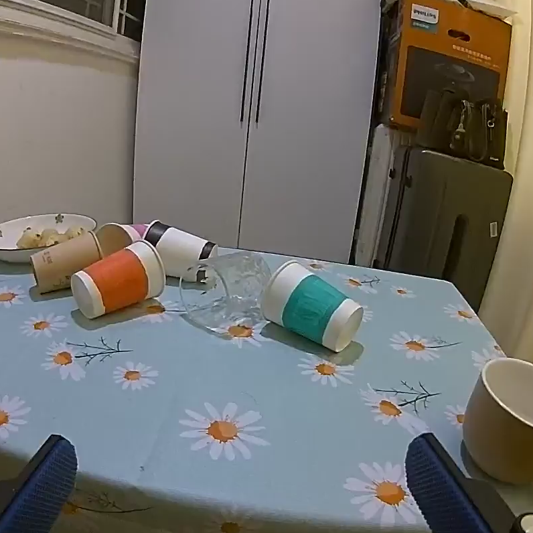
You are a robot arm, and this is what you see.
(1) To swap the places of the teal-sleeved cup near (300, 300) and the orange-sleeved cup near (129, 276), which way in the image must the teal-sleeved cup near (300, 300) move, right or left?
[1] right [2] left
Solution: 2
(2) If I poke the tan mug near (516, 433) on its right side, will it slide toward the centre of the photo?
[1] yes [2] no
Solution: 1
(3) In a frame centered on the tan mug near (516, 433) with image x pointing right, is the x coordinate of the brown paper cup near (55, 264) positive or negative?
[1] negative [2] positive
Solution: 1
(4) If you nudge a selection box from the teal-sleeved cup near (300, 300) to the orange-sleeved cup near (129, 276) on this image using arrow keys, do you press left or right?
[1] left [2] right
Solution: 1
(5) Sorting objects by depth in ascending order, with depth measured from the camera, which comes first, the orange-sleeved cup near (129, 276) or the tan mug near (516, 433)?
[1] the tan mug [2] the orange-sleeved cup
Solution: 1
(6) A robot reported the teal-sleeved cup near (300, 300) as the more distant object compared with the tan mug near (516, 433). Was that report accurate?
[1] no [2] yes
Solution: 2
